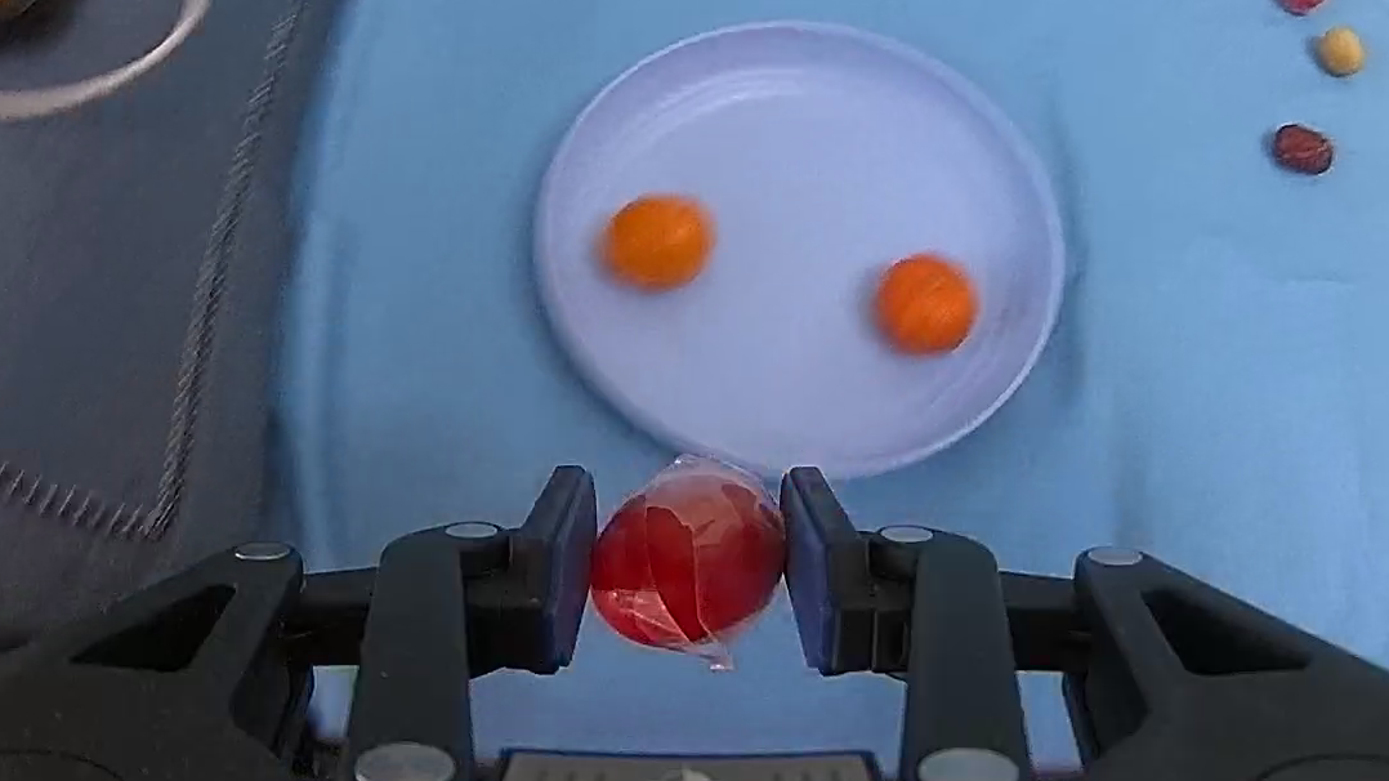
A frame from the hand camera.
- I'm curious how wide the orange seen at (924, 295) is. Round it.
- Around 4 cm, I'd say.
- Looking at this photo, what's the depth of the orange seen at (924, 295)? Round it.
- Close to 33 cm.
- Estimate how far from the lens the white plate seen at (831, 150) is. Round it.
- I'd say 39 cm.
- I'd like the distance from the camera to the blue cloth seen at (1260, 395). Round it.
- 34 cm, roughly.
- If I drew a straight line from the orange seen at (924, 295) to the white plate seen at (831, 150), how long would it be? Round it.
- About 8 cm, straight-line.
